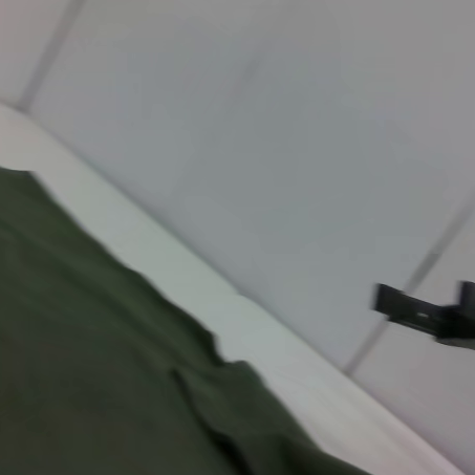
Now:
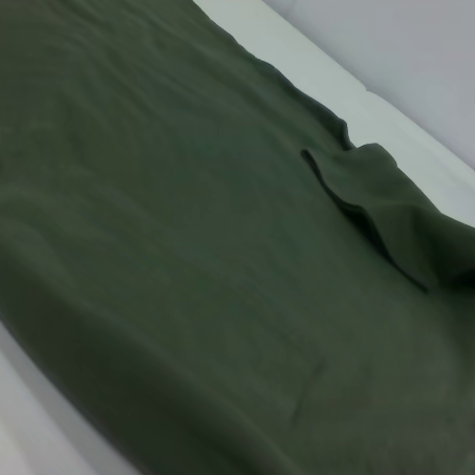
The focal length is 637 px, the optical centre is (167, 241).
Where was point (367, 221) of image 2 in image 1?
[238, 453]
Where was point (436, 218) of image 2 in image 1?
[306, 449]
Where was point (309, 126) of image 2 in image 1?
[179, 340]
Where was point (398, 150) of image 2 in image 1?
[269, 357]
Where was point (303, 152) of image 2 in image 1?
[172, 372]
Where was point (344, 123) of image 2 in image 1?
[215, 335]
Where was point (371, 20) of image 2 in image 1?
[238, 228]
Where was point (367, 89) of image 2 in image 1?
[238, 291]
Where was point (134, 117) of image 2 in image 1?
out of view
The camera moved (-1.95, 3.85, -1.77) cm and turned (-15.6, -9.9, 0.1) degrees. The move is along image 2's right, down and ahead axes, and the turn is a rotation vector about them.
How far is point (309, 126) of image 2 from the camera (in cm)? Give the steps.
Match in image 1: (179, 340)
Lens distortion: small
With the camera's turn undone = (179, 340) rotated by (15.6, 9.9, -0.1) degrees = (291, 165)
Parallax in y = 165 - 126 = 39 px
Pixels from centre = 165 - 241 = -76 px
Depth = (focal length × move down - pixels from centre × move ahead) / parallax = (637 × 3.85 - (-76) × (-1.77)) / 39 = (2452.45 - 134.52) / 39 = 2317.93 / 39 = 59.4 cm
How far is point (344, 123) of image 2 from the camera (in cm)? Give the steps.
Match in image 1: (215, 335)
Lens distortion: small
With the camera's turn undone = (215, 335) rotated by (15.6, 9.9, -0.1) degrees = (329, 160)
Parallax in y = 160 - 123 = 37 px
Pixels from centre = 160 - 241 = -81 px
Depth = (focal length × move down - pixels from centre × move ahead) / parallax = (637 × 3.85 - (-81) × (-1.77)) / 37 = (2452.45 - 143.37) / 37 = 2309.08 / 37 = 62.4 cm
